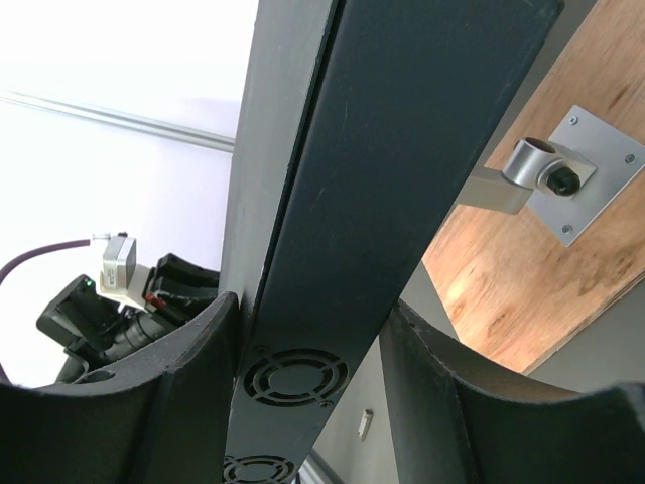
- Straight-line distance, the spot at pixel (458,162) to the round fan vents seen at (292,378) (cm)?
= 9.3
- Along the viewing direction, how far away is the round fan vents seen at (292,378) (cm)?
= 14.0
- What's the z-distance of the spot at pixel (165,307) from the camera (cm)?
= 41.5
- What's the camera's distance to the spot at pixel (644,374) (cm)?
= 29.7
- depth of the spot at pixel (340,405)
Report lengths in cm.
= 77.8
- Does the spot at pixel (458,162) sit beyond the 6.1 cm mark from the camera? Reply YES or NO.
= YES
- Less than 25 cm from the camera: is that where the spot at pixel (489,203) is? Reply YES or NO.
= NO
